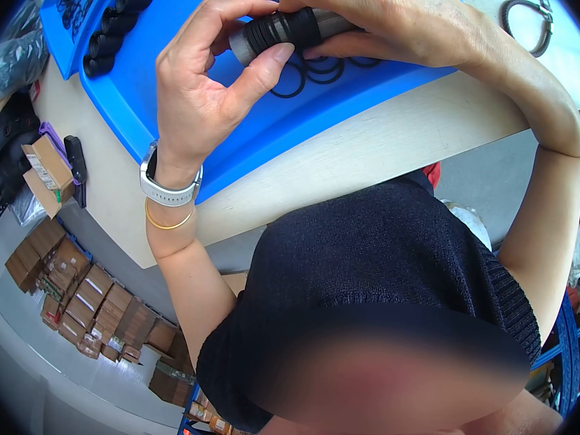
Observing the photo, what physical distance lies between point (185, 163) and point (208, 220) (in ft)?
0.613

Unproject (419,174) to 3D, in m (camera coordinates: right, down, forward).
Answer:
(0.233, -0.075, 0.345)

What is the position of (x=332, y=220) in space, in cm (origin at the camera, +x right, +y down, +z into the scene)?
(4.3, 0.3, 22.2)

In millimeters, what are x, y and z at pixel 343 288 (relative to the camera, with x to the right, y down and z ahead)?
(42, 56, 164)

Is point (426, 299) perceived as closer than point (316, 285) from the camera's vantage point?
Yes

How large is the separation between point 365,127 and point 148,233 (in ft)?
0.966

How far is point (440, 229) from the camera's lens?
0.543 ft

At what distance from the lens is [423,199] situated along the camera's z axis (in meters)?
0.199

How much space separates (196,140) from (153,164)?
0.263ft

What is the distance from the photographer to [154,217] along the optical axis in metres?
0.226

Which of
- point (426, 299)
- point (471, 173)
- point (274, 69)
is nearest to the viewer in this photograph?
point (274, 69)

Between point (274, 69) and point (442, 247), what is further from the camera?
point (442, 247)

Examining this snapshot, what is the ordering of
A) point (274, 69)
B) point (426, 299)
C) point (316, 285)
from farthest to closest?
1. point (316, 285)
2. point (426, 299)
3. point (274, 69)

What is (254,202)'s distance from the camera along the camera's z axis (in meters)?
0.289

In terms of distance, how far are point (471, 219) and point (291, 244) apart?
44.21 inches

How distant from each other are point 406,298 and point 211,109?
0.189 meters

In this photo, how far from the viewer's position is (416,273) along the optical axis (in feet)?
0.513

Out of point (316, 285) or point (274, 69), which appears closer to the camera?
point (274, 69)

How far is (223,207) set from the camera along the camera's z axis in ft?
1.004

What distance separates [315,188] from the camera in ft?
0.838

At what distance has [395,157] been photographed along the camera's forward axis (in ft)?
0.677

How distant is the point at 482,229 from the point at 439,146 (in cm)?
107.4

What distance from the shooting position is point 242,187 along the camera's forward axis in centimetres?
27.6
